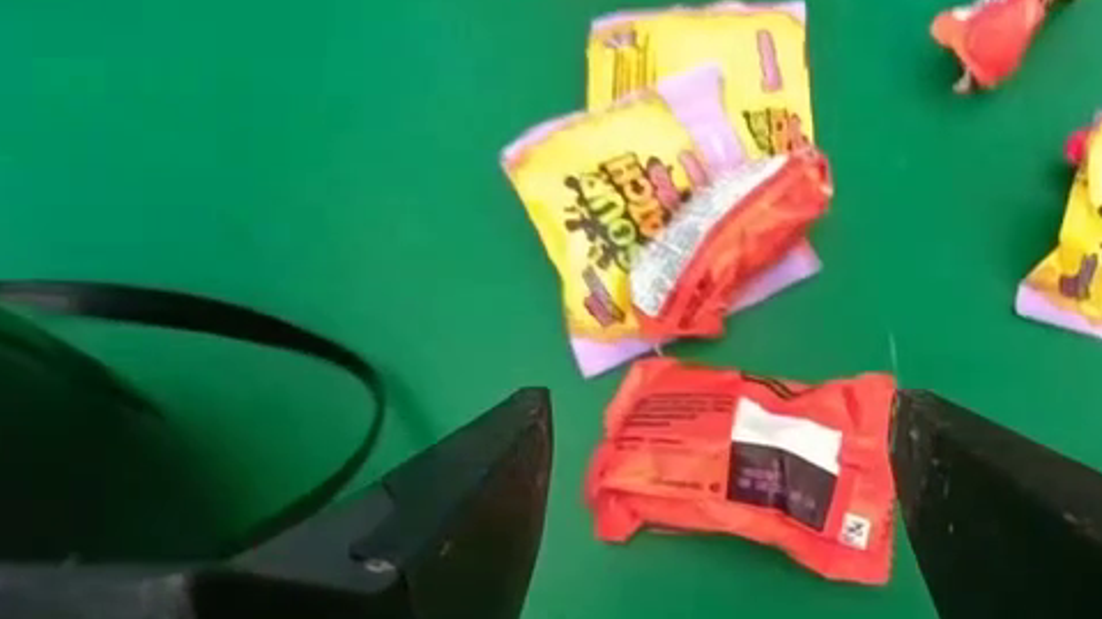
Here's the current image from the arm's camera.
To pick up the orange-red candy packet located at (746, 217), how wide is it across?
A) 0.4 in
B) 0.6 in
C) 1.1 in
C)
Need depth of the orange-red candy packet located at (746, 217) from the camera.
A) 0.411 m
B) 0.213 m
B)
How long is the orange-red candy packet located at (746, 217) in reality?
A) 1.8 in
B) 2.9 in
B)
